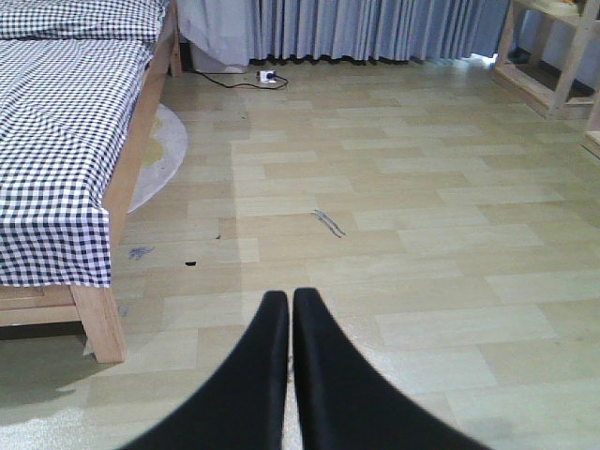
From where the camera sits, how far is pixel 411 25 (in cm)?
306.6

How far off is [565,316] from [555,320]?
0.113ft

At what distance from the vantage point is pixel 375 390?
75 mm

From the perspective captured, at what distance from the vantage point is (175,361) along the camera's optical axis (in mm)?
1179

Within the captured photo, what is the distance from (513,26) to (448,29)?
410 millimetres

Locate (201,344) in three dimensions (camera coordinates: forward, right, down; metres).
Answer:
(1.225, -0.233, 0.368)

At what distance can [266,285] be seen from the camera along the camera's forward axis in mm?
1416

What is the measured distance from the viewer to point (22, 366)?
1147mm

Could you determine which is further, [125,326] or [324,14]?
[324,14]

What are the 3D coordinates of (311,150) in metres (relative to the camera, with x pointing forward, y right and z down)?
(2.161, 0.104, -0.255)

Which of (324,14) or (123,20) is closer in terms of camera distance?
(123,20)

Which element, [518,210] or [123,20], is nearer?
[518,210]

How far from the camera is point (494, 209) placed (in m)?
1.563

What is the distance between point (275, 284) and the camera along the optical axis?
142.2cm

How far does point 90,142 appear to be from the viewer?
1.088 metres

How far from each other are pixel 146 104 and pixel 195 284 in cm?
68.9

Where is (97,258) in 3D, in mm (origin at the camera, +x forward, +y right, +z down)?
(961, -397, 110)

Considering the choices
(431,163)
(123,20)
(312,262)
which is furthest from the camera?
(431,163)

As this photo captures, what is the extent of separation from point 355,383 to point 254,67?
3185 millimetres

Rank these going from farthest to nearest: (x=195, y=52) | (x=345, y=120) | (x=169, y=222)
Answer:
1. (x=195, y=52)
2. (x=345, y=120)
3. (x=169, y=222)

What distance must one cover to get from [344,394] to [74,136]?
116.5cm

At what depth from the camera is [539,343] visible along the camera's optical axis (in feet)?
3.660

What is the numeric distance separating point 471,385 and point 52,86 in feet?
4.587
